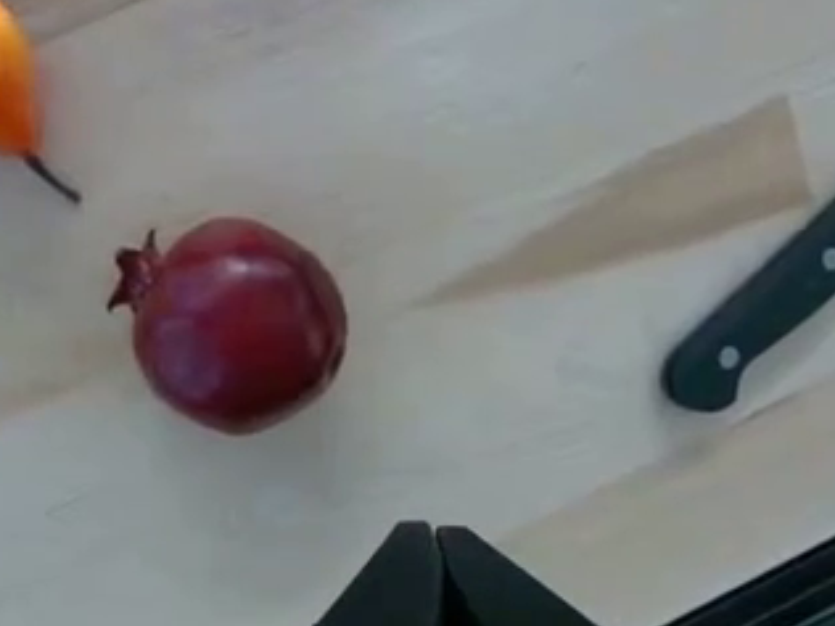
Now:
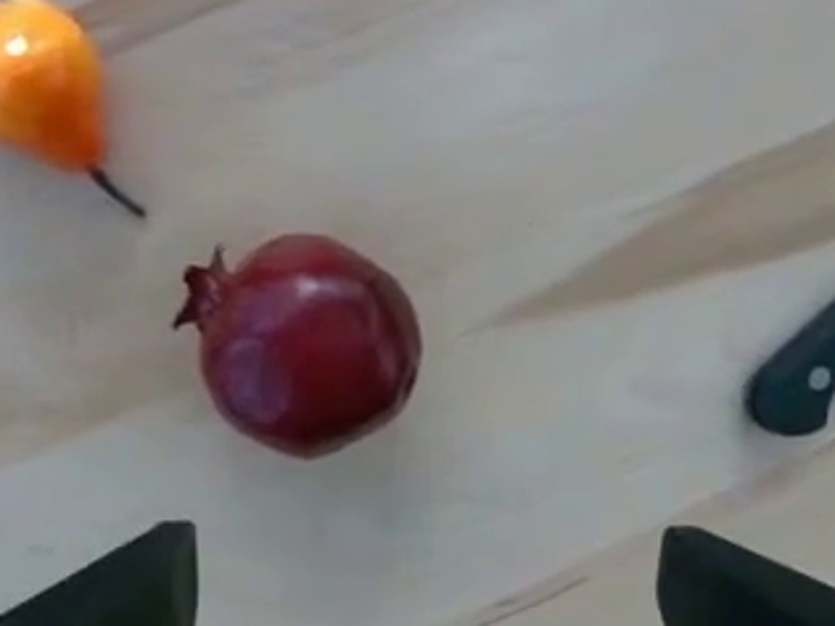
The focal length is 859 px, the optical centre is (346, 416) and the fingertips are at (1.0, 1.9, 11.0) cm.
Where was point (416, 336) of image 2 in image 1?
[341, 316]
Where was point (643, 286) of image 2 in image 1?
[565, 269]
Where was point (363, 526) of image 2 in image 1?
[294, 501]
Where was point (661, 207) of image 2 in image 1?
[583, 192]
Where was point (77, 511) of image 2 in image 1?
[17, 489]
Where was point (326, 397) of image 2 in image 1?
[255, 375]
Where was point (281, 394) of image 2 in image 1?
[212, 373]
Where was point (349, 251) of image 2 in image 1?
[276, 234]
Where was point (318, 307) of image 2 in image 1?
[246, 288]
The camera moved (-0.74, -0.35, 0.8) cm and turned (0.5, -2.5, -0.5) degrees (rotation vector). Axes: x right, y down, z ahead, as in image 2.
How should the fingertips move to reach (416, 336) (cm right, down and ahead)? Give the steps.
Match in image 1: (341, 316)
Lens distortion: small
Without the rotation = (341, 316) rotated by (-0.5, 2.5, 0.5) degrees = (379, 324)
Shift in x = 379 − 416 = -37 px
Pixels from centre = 379 − 346 = 33 px
Depth = (focal length × move right − pixels from centre × move ahead) / shift = (859 × (-0.74) − 33 × 0.8) / (-37) = (-635.66 − 26.4) / (-37) = -662.06 / (-37) = 17.9 cm
Right of the camera = (x − centre x) × depth / focal length = (416 − 346) × 17.9 / 859 = 1.5 cm
Down from the camera = (y − centre y) × depth / focal length = (336 − 416) × 17.9 / 859 = -1.7 cm
From the fingertips = (right, down, depth) − fingertips = (1.5, -1.7, 17.9) − (1.0, 1.9, 11.0) = (0.5, -3.6, 6.9) cm
Is that point where the fingertips would close? no
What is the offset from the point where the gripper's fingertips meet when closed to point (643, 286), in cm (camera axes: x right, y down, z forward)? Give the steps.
Match in image 1: (565, 269)
Lens distortion: small
Without the rotation = (565, 269) rotated by (-0.5, 2.5, 0.5) degrees = (606, 277)
Shift in x = 606 − 643 = -37 px
Pixels from centre = 606 − 346 = 260 px
Depth = (focal length × move right − pixels from centre × move ahead) / shift = (859 × (-0.74) − 260 × 0.8) / (-37) = (-635.66 − 208) / (-37) = -843.66 / (-37) = 22.8 cm
Right of the camera = (x − centre x) × depth / focal length = (643 − 346) × 22.8 / 859 = 7.9 cm
Down from the camera = (y − centre y) × depth / focal length = (286 − 416) × 22.8 / 859 = -3.5 cm
From the fingertips = (right, down, depth) − fingertips = (7.9, -3.5, 22.8) − (1.0, 1.9, 11.0) = (6.9, -5.4, 11.8) cm
Is that point where the fingertips would close? no
